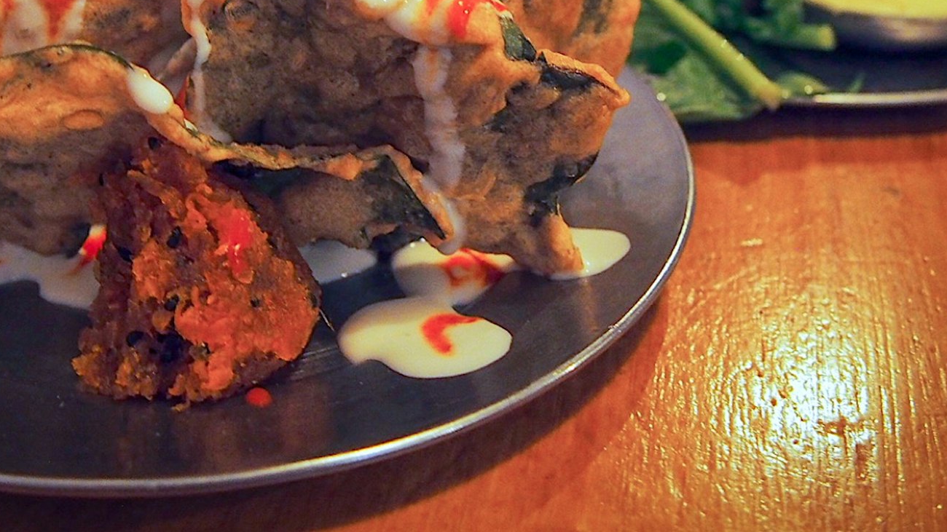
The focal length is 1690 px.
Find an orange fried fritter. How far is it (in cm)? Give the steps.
Pixel: (191, 284)
Opposite edges: (178, 148), (199, 399)
Span in pixels = √((199 - 178)² + (399 - 148)²) = 252 px
True span ≈ 4.7 cm
Distance from the camera = focal length × true span / span in pixels = 1690 × 4.7 / 252 = 31.5 cm
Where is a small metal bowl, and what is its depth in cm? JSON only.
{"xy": [899, 28], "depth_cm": 44.7}
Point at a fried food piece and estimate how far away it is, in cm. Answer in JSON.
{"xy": [64, 156], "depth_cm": 32.3}
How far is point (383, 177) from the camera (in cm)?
32.0
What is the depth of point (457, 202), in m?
0.324
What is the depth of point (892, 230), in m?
0.376
